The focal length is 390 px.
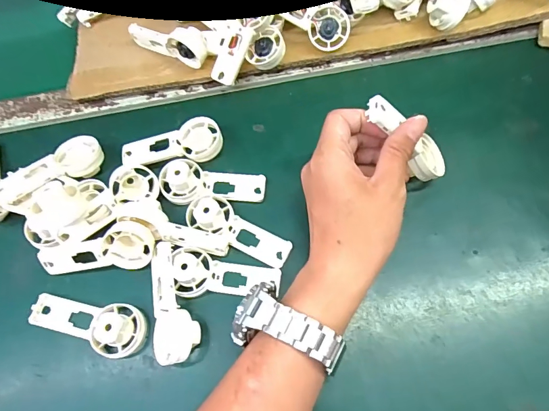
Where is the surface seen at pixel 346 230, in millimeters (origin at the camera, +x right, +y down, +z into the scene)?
(49, 17, 266)

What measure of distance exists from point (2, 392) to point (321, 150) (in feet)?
0.99

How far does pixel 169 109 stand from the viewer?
0.40 meters

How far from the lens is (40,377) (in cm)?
30.2

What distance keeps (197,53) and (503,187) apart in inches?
12.10

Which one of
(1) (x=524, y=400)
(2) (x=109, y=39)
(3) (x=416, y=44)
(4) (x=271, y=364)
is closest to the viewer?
(4) (x=271, y=364)

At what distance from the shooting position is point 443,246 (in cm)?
32.8

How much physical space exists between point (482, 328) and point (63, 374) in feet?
1.06

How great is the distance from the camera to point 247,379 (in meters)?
0.24

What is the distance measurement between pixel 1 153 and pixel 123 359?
9.43 inches

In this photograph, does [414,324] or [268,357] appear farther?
[414,324]

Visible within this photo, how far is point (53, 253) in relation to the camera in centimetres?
32.5

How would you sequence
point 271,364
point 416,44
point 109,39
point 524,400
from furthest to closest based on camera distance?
point 109,39 > point 416,44 > point 524,400 > point 271,364

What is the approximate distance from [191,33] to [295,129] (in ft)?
0.45

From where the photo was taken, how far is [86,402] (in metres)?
0.29

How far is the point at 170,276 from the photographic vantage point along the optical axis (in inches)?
12.00

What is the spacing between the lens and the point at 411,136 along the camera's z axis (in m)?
0.29

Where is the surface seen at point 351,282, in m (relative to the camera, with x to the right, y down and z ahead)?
(0.052, 0.052, 0.261)

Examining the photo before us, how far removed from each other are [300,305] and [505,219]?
20.3 cm

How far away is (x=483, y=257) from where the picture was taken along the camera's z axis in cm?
32.3

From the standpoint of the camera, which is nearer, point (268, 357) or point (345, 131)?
point (268, 357)

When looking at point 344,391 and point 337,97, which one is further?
point 337,97

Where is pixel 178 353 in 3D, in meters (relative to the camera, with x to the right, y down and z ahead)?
(-0.069, 0.106, 0.280)
